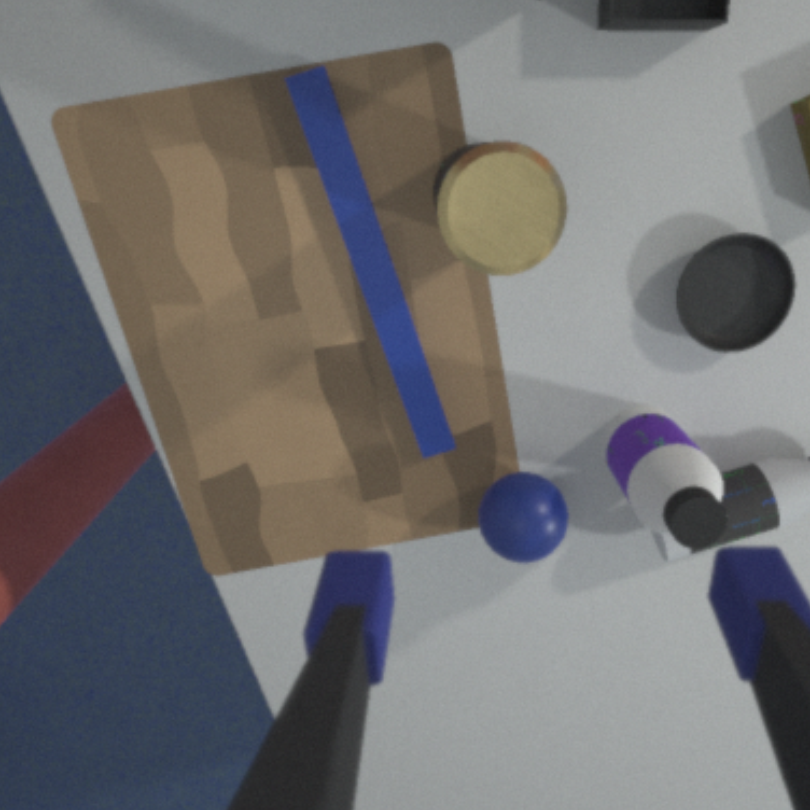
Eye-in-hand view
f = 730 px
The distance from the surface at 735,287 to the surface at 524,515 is 18.9 cm.
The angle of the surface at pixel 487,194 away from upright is 90°.
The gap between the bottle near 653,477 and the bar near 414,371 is 9.6 cm.
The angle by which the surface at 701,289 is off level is 0°.
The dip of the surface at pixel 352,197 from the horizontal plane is 1°.
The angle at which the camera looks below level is 71°.
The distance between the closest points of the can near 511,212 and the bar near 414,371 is 3.4 cm.
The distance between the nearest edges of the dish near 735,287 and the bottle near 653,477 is 4.9 cm.
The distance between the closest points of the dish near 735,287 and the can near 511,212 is 10.1 cm.
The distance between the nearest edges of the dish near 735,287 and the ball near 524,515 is 12.3 cm.
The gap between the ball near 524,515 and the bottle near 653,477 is 3.4 cm.
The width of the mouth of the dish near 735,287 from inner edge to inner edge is 6.8 cm.
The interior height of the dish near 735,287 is 1.2 cm.
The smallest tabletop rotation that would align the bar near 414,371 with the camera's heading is 23°.
